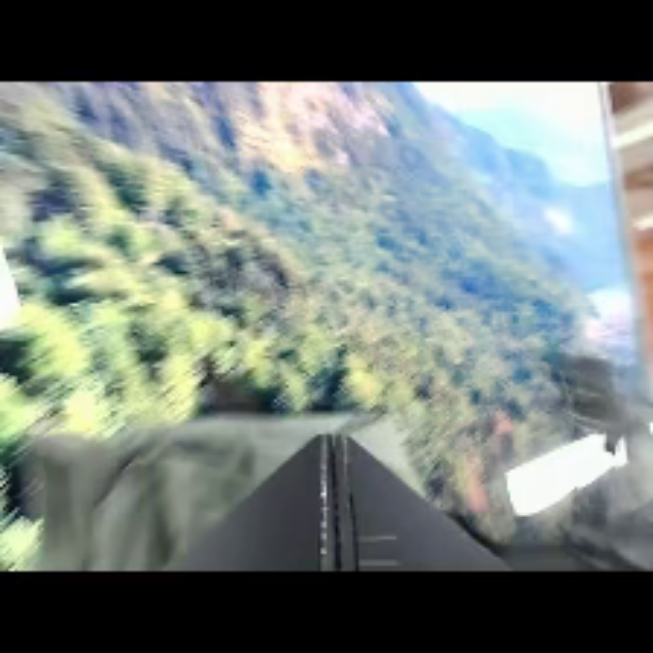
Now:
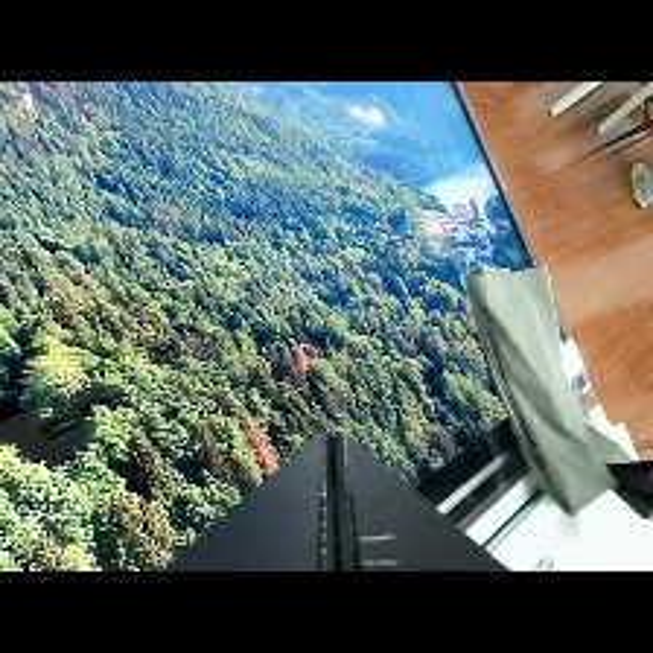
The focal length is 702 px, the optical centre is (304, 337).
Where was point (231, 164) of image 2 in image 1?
[462, 243]
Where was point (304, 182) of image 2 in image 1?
[508, 270]
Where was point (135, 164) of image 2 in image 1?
[402, 229]
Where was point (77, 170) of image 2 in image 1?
[366, 225]
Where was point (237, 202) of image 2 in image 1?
[463, 277]
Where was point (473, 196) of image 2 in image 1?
[622, 310]
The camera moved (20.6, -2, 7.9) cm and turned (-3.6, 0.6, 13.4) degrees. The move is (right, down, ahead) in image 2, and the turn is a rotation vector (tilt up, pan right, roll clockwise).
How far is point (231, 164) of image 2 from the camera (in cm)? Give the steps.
In image 1: (462, 243)
Lens distortion: small
Corrected for the turn = (462, 243) rotated by (3.6, -0.6, -13.4) degrees = (425, 165)
Parallax in x = 425 - 231 = 194 px
Pixels from centre = 425 - 304 = 121 px
Depth = (focal length * move right - pixels from centre * move ahead) / parallax = (702 * 20.6 - 121 * 7.9) / 194 = (14461.2 - 955.9) / 194 = 13505.3 / 194 = 69.6 cm
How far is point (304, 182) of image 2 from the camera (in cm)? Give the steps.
In image 1: (508, 270)
Lens distortion: small
Corrected for the turn = (508, 270) rotated by (3.6, -0.6, -13.4) degrees = (476, 181)
Parallax in x = 476 - 304 = 172 px
Pixels from centre = 476 - 304 = 172 px
Depth = (focal length * move right - pixels from centre * move ahead) / parallax = (702 * 20.6 - 172 * 7.9) / 172 = (14461.2 - 1358.8) / 172 = 13102.4 / 172 = 76.2 cm
